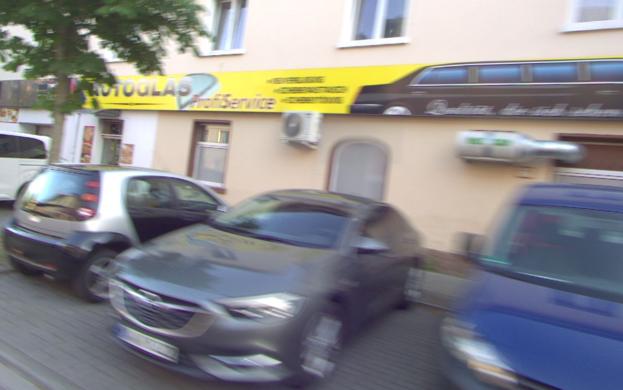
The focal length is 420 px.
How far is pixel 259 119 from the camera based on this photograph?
10.6 meters

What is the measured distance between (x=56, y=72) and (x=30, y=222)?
304 cm

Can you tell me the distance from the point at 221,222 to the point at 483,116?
5.64m

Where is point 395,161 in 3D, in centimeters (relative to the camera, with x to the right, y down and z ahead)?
(175, -69, 887)

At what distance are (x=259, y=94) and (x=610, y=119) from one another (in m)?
7.16

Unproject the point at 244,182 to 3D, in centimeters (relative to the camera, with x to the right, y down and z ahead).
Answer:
(-175, -30, 1072)

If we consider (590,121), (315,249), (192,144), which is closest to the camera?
(315,249)

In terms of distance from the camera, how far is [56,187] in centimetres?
508

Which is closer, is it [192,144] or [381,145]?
[381,145]

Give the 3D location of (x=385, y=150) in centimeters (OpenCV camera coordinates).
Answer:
(163, -94, 927)

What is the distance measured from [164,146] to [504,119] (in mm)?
9074

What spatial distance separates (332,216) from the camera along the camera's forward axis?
6044mm

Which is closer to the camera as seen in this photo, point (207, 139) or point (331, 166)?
point (331, 166)

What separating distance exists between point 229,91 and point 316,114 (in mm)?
2892

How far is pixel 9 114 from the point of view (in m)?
16.6

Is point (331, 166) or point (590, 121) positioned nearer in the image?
point (590, 121)

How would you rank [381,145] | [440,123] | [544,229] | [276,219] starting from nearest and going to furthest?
[544,229] < [276,219] < [440,123] < [381,145]

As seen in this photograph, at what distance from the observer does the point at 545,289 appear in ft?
8.61

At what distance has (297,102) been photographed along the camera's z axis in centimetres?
986

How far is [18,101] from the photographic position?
1609 cm

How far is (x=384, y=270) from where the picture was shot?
14.3 ft

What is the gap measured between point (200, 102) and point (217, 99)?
62cm

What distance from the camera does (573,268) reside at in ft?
12.7
